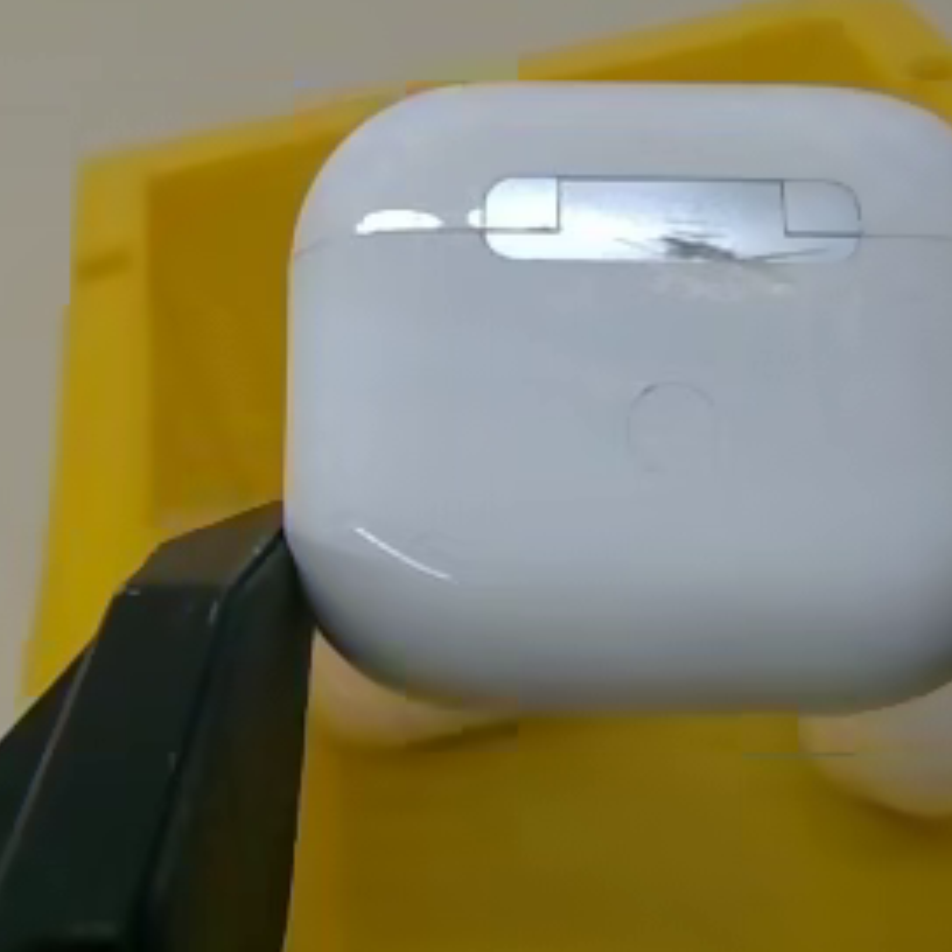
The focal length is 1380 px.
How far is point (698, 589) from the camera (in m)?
0.09
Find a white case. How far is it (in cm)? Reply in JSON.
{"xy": [663, 376], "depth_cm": 8.8}
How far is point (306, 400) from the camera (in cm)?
9.2
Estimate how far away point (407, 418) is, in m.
0.09
